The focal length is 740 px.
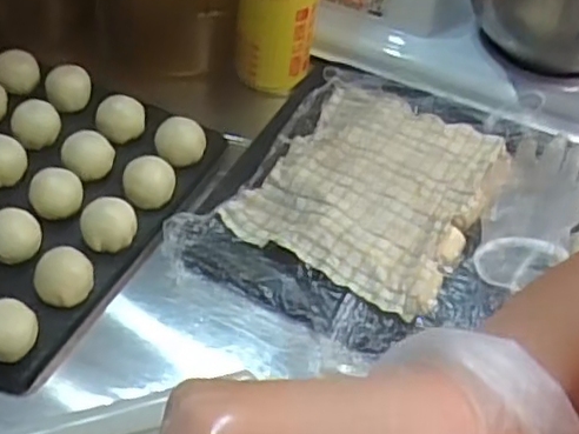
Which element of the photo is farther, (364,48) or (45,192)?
(364,48)

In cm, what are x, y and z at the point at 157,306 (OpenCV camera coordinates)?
(-11.7, 7.9, 64.7)

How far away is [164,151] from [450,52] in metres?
0.366

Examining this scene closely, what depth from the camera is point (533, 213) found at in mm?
713

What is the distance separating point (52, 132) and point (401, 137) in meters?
0.372

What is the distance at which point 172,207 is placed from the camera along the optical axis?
0.738m

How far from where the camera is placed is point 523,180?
0.746 meters

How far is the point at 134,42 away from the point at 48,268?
0.367m

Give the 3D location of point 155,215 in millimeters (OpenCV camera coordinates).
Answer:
(-130, -1, 712)

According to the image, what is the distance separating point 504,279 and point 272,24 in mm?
359

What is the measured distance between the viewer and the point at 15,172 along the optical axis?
2.399 feet

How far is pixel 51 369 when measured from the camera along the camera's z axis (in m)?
0.595

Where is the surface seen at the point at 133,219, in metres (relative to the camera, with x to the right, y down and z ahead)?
(-0.147, 0.002, 0.690)

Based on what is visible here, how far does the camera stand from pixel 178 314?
2.110ft

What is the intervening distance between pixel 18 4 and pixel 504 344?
0.841 metres

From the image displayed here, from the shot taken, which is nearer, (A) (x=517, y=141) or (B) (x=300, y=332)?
(B) (x=300, y=332)

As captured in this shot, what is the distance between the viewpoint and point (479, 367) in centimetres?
21.2

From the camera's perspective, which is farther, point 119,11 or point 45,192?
point 119,11

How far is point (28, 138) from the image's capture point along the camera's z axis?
0.776m

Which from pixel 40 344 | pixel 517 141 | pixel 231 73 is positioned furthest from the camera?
pixel 231 73

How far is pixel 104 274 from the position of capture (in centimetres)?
67.5

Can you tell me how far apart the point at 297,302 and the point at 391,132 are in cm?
23.7

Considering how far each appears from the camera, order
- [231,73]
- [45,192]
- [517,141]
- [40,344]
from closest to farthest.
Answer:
1. [40,344]
2. [45,192]
3. [517,141]
4. [231,73]
